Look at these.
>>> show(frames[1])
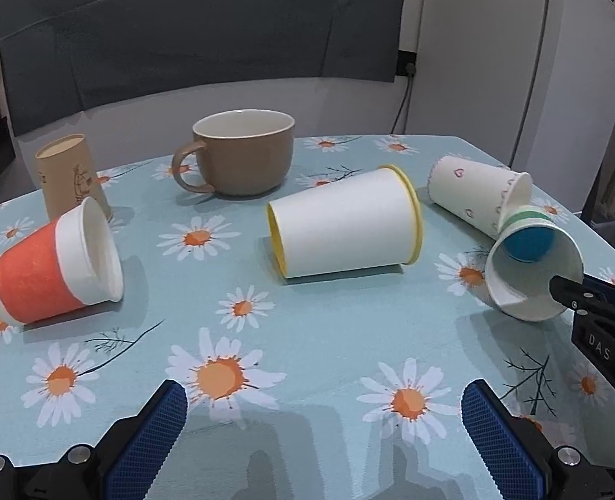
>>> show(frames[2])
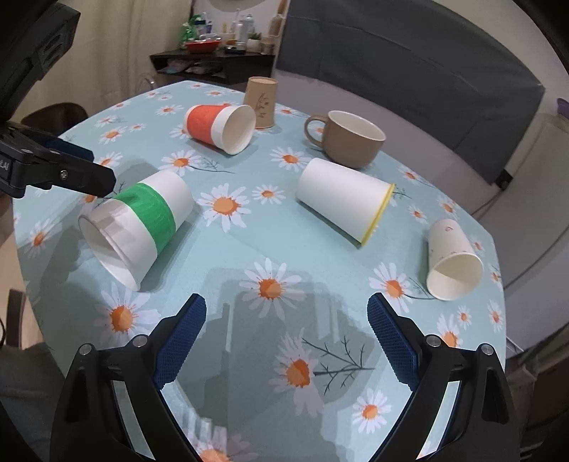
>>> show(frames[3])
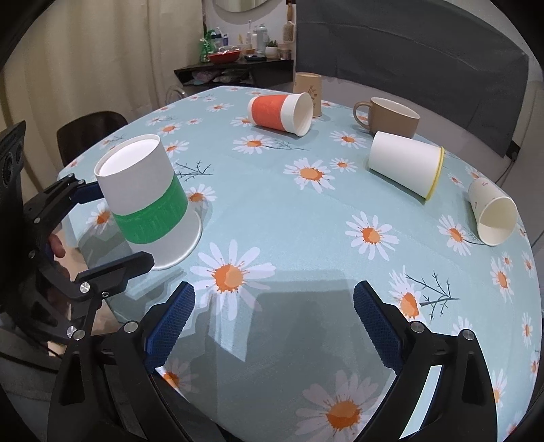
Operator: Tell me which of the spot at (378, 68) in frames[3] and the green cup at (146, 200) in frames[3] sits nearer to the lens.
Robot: The green cup at (146, 200) in frames[3]
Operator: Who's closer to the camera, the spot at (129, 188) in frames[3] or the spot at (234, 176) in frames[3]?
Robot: The spot at (129, 188) in frames[3]
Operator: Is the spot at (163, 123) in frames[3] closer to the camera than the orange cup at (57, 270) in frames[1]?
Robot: Nope
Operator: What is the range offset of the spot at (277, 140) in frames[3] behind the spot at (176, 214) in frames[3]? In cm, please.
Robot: 15.3 cm
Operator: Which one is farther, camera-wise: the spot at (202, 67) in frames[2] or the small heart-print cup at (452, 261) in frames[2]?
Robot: The spot at (202, 67) in frames[2]
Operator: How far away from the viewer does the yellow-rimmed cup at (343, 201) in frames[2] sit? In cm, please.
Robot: 20.5 cm
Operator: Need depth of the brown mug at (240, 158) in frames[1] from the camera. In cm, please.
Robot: 29.1 cm
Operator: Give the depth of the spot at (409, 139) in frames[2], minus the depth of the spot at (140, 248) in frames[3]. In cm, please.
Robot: 61.9 cm
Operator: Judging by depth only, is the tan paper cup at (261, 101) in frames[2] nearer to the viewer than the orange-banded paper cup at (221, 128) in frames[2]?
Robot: Nope
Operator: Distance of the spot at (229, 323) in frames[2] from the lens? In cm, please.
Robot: 15.7 cm
